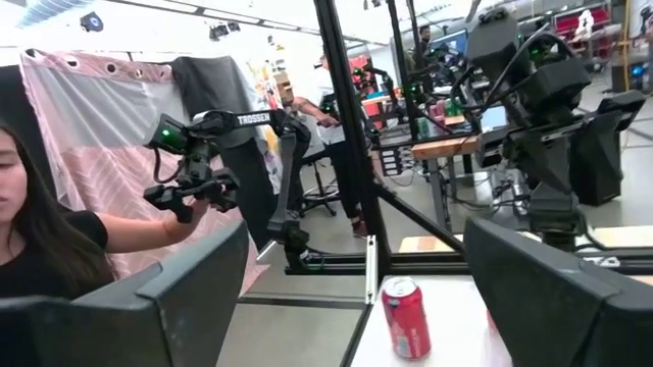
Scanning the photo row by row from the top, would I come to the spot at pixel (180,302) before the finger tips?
No.

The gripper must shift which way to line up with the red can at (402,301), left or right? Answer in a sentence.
The red can at (402,301) is positioned to the gripper's right.

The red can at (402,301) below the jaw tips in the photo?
Yes.

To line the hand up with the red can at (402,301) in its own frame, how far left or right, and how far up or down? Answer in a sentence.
In the tool frame, pointing the fingers straight at the red can at (402,301) calls for a shift of 4.2 in to the right and 11.6 in down.

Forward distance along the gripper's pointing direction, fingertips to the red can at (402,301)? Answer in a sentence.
Along where the gripper points, the separation between its tips and the red can at (402,301) is 12.3 in.

